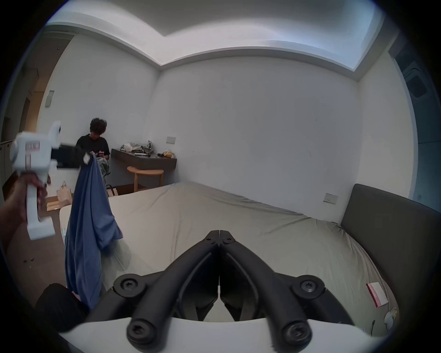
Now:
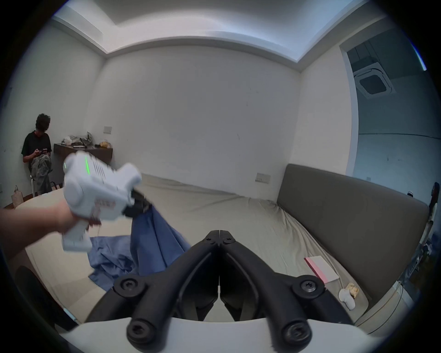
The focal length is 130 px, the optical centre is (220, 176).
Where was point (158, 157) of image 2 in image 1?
[226, 171]
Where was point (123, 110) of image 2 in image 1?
[187, 122]
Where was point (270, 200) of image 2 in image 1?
[334, 222]
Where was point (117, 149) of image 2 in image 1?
[181, 159]
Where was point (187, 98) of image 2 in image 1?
[256, 112]
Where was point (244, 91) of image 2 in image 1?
[311, 105]
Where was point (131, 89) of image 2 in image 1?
[194, 101]
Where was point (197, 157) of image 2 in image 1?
[267, 175]
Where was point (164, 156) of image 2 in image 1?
[232, 171]
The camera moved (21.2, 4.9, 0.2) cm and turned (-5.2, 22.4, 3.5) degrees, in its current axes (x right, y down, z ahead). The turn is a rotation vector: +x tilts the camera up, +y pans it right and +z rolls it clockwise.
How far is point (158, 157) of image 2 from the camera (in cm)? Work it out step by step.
Same point in image 1: (226, 171)
Lens distortion: too large to triangulate
Depth ≈ 141.1 cm
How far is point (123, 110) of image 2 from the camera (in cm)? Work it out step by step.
Same point in image 1: (187, 122)
Lens distortion: too large to triangulate
Depth ≈ 127.7 cm
